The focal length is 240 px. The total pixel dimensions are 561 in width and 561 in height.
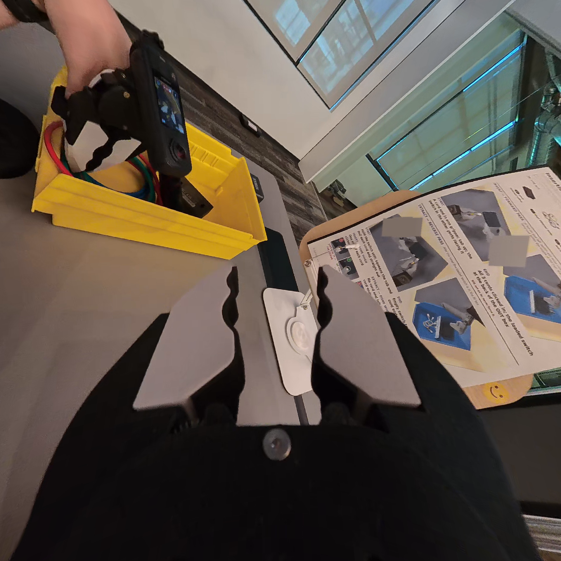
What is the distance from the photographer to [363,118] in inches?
115.24

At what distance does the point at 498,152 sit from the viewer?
4641mm

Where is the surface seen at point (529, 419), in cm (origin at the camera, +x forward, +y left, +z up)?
(62.1, -65.7, -36.6)

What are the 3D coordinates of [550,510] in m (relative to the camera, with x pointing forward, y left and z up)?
(0.531, -0.608, -0.518)

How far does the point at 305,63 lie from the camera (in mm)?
2533

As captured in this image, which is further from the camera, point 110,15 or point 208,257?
point 208,257

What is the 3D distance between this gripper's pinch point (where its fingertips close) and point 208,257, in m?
0.337

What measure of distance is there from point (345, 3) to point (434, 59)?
3.522 ft

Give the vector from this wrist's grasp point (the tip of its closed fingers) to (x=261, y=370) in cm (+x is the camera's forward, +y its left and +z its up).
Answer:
(27.6, 3.3, -16.8)

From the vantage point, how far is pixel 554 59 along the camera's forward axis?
7.892 ft

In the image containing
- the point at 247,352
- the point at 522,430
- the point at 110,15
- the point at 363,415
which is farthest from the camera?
the point at 522,430

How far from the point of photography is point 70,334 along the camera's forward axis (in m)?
0.259

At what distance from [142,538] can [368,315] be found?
0.082 metres

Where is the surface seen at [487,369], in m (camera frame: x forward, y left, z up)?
(0.303, -0.266, -0.114)

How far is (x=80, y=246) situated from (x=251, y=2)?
2911 millimetres

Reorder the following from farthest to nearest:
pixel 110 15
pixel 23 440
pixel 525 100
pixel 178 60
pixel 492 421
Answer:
1. pixel 525 100
2. pixel 178 60
3. pixel 492 421
4. pixel 110 15
5. pixel 23 440

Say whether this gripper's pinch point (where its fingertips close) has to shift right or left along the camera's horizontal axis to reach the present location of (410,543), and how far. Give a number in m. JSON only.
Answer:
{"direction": "right", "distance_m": 0.023}

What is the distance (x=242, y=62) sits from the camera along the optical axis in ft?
7.682

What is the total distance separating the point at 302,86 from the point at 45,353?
11.062 ft

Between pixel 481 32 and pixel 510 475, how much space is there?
381.3cm

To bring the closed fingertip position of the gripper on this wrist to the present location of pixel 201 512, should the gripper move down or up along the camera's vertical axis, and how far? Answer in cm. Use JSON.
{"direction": "down", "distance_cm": 4.8}

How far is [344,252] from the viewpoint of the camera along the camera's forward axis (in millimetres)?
418

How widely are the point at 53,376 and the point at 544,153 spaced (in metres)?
5.997

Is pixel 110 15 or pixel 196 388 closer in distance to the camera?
pixel 196 388

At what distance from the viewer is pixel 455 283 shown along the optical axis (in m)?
0.343

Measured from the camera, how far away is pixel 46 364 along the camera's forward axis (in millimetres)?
236

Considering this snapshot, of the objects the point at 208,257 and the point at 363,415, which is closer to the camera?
the point at 363,415
